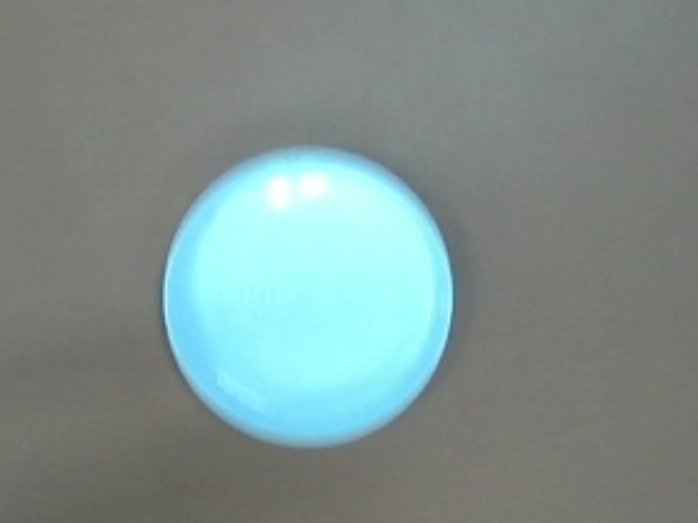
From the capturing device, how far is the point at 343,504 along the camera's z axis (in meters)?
0.641

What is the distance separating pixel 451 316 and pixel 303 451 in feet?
0.434

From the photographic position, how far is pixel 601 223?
0.631 metres

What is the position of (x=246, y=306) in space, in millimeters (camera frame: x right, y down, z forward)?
(-67, 30, 621)

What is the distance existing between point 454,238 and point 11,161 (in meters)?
0.287

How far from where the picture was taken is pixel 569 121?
0.624 metres

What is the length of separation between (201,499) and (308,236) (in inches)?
7.50

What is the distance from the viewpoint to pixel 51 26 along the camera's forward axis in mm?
606

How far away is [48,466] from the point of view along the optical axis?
63.1 cm

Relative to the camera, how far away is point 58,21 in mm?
606

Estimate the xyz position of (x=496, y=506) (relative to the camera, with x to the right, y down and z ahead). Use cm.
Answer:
(9.8, 16.5, 64.5)

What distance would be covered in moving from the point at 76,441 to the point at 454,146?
31.3 cm

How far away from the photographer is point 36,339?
24.55 inches

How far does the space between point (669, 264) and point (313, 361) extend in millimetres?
237

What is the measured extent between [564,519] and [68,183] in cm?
39.4

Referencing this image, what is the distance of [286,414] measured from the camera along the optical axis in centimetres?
62.7

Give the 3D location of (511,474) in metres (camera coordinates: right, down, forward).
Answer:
(0.108, 0.142, 0.643)

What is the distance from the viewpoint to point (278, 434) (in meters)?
0.629
